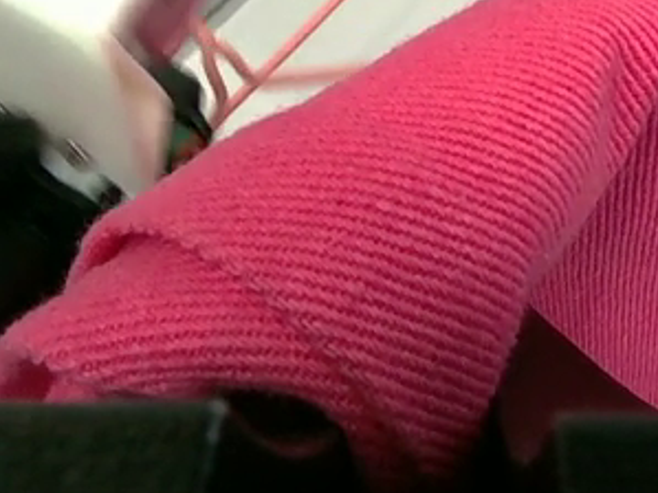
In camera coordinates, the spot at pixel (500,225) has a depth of 8.3 cm.
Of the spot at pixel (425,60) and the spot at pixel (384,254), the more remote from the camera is the spot at pixel (425,60).
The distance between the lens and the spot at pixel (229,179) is 8.7 cm.
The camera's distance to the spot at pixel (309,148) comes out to 8.8 cm.
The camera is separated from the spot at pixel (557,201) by 8.9 cm.
